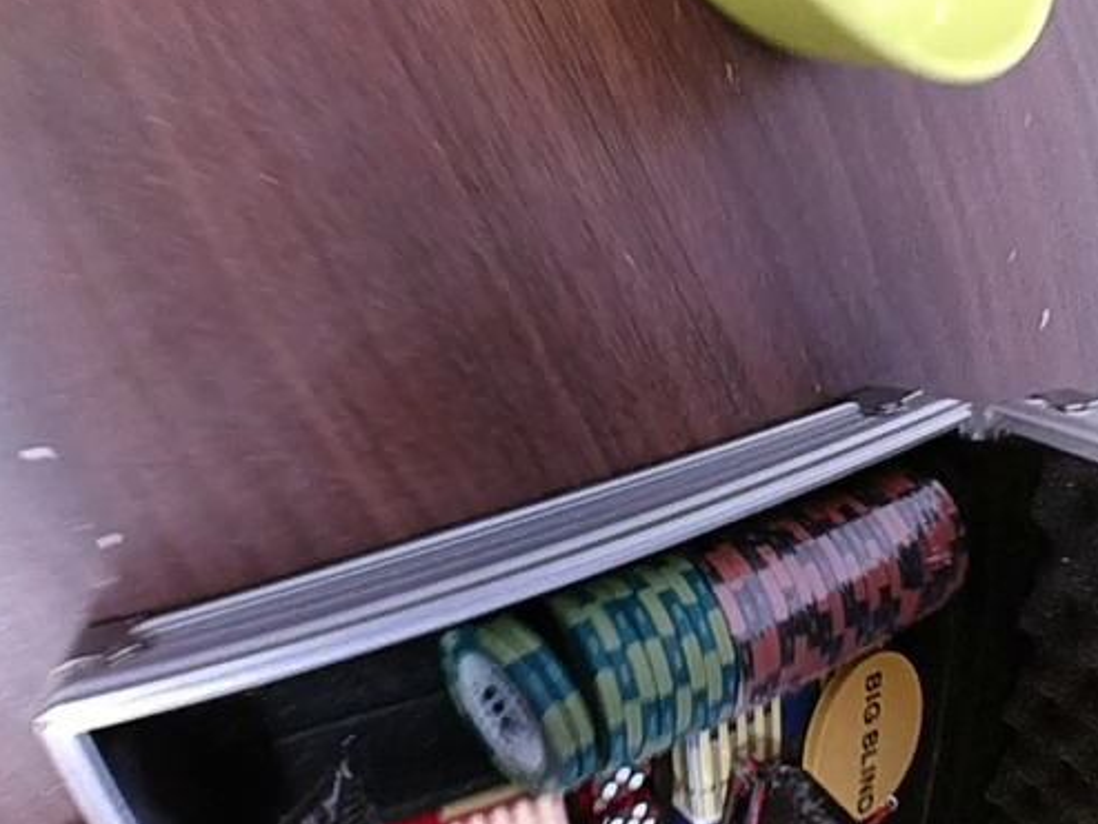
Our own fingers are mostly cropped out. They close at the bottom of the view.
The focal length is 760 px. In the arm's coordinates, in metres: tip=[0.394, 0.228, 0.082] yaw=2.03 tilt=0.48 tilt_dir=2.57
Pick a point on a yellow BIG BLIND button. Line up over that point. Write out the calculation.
Yellow BIG BLIND button: pixel (863, 738)
Going straight down, the gripper lands at: (463, 666)
Gap right in the picture ≈ 0.098 m
Gap up in the picture ≈ -0.044 m
Picture right, in the arm's axes = (cos(yaw), sin(yaw)) = (cos(2.03), sin(2.03)) = (-0.443, 0.896)
Picture up, in the arm's axes = (-sin(yaw), cos(yaw)) = (-0.896, -0.443)
Move = gap right × picture right + gap up × picture up = 0.098 × (-0.443, 0.896) + (-0.044) × (-0.896, -0.443) = (-0.004, 0.107) m
Target = tip + move = (0.394, 0.228) + (-0.004, 0.107) = (0.390, 0.335) m
Distance to move = √((-0.004)² + 0.107²) = 0.107 m
Lined up before moving (within 0.02 m)? 0.107 ≥ 0.02, so no
